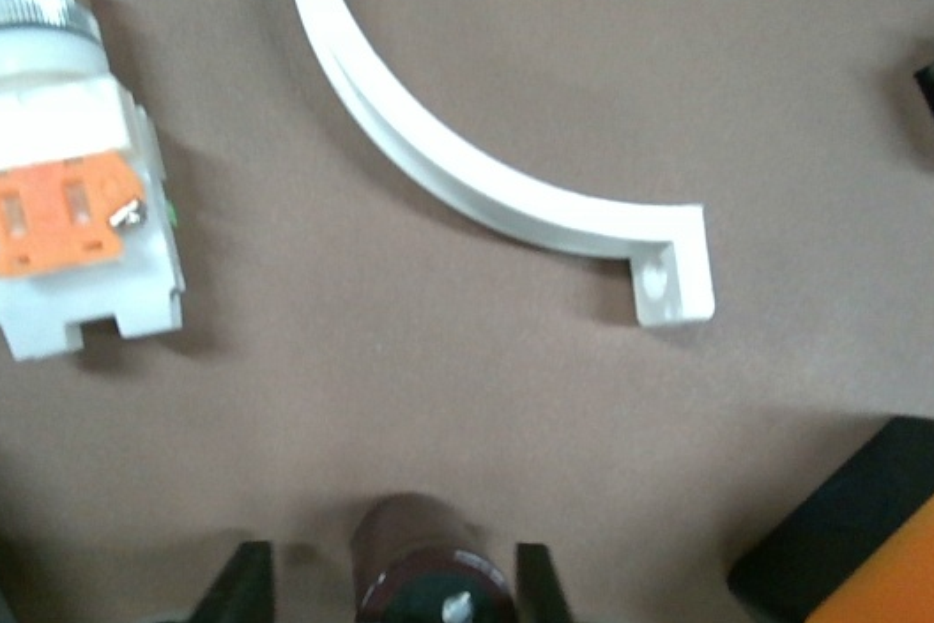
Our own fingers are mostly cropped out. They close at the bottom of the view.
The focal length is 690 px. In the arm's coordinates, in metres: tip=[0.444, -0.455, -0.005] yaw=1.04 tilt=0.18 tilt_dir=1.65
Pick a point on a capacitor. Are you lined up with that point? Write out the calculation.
Capacitor: at (436, 611)
Going straight down, the gripper lands at: (392, 608)
Offset right in the picture: about 0.004 m
Offset up in the picture: about 0.015 m
Picture right, in the arm's axes = (cos(yaw), sin(yaw)) = (cos(1.04), sin(1.04)) = (0.506, 0.862)
Picture up, in the arm's axes = (-sin(yaw), cos(yaw)) = (-0.862, 0.506)
Move = offset right * picture right + offset up * picture up = 0.004 * (0.506, 0.862) + 0.015 * (-0.862, 0.506) = (-0.011, 0.011) m
New position = tip + move = (0.444, -0.455) + (-0.011, 0.011) = (0.433, -0.444) m
Length of the move = sqrt((-0.011)^2 + 0.011^2) = 0.016 m
Lined up (within 0.02 m)? 0.016 < 0.02, so yes
